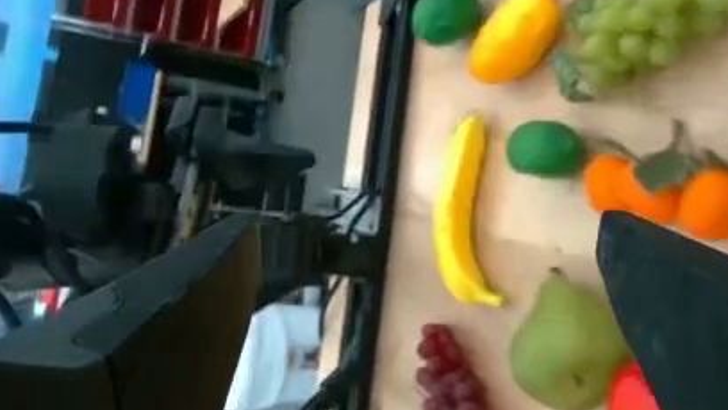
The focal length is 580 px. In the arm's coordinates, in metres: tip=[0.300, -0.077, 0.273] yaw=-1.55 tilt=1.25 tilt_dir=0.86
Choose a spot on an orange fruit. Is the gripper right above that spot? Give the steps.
Orange fruit: at (719, 205)
Spot straight below the gripper: right of the picture
Error right in the picture ≈ -0.111 m
Error up in the picture ≈ 0.049 m
Picture right, in the arm's axes = (cos(yaw), sin(yaw)) = (cos(-1.55), sin(-1.55)) = (0.021, -1.000)
Picture up, in the arm's axes = (-sin(yaw), cos(yaw)) = (1.000, 0.021)
Move = error right × picture right + error up × picture up = -0.111 × (0.021, -1.000) + 0.049 × (1.000, 0.021) = (0.047, 0.112) m
Goal = tip + move = (0.300, -0.077) + (0.047, 0.112) = (0.347, 0.035) m
Distance to move = √(0.047² + 0.112²) = 0.121 m
Lined up (within 0.02 m)? 0.121 ≥ 0.02, so no
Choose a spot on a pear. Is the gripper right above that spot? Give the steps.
Pear: at (570, 353)
Spot straight below the gripper: right of the picture
Error right in the picture ≈ -0.212 m
Error up in the picture ≈ -0.030 m
Picture right, in the arm's axes = (cos(yaw), sin(yaw)) = (cos(-1.55), sin(-1.55)) = (0.021, -1.000)
Picture up, in the arm's axes = (-sin(yaw), cos(yaw)) = (1.000, 0.021)
Move = error right × picture right + error up × picture up = -0.212 × (0.021, -1.000) + (-0.030) × (1.000, 0.021) = (-0.034, 0.211) m
Goal = tip + move = (0.300, -0.077) + (-0.034, 0.211) = (0.266, 0.134) m
Distance to move = √((-0.034)² + 0.211²) = 0.214 m
Lined up (within 0.02 m)? 0.214 ≥ 0.02, so no
